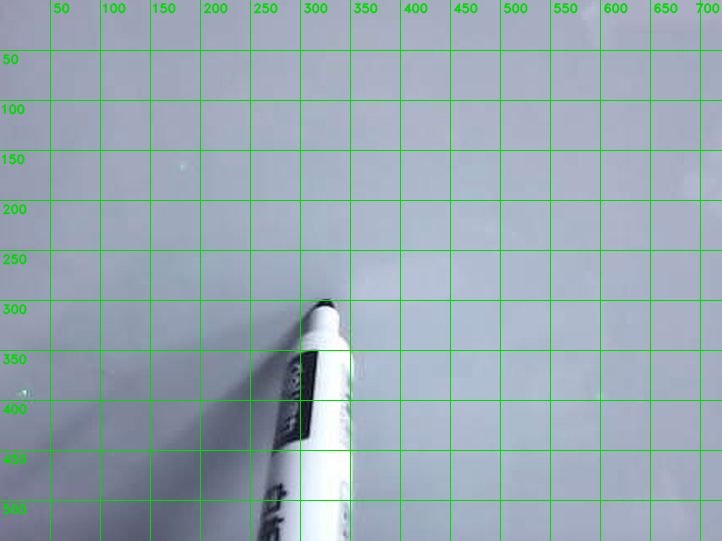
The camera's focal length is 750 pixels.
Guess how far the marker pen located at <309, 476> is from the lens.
11.9 centimetres.
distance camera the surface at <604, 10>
16.3 centimetres.
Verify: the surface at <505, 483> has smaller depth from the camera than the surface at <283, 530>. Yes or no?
No.
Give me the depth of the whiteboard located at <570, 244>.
17.7 centimetres.
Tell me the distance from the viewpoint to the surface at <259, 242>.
18.7 centimetres.
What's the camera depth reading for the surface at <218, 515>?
20.5 centimetres.
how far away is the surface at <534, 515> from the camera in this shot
19.4 centimetres.
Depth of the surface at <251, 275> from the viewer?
18.9 centimetres.
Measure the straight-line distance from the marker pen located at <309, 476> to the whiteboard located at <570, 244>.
9.0 centimetres.
